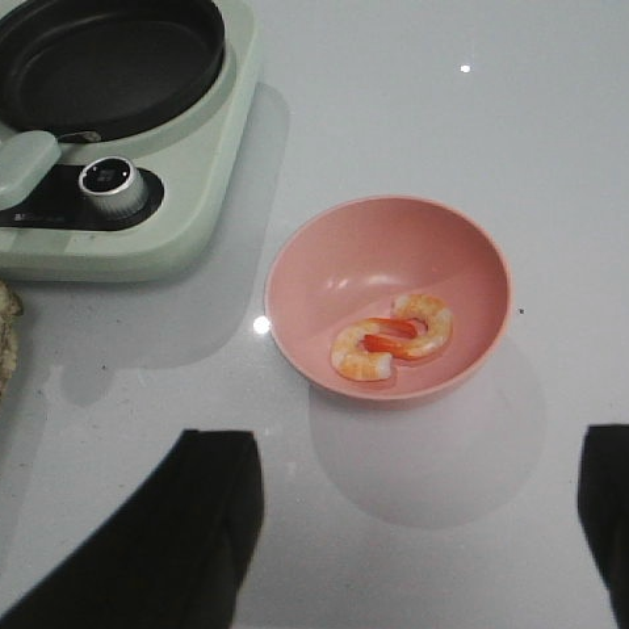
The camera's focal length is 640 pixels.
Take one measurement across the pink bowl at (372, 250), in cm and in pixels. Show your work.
True span ≈ 13.3 cm
Edges: (265, 298), (510, 298)
Span in the image = 510 - 265 = 245 px
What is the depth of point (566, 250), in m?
0.444
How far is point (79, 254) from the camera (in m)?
0.370
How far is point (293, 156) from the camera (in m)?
0.494
